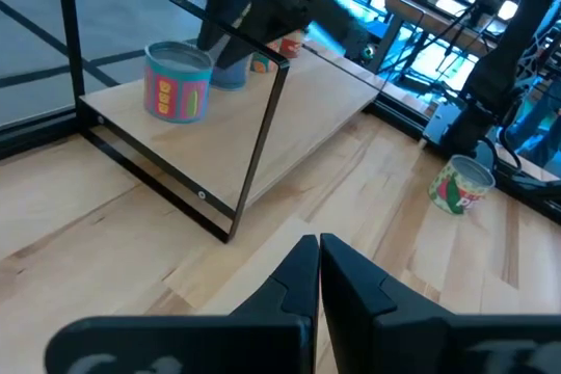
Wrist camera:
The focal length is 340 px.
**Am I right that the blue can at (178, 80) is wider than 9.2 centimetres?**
No.

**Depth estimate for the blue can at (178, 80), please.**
Roughly 0.311 metres.

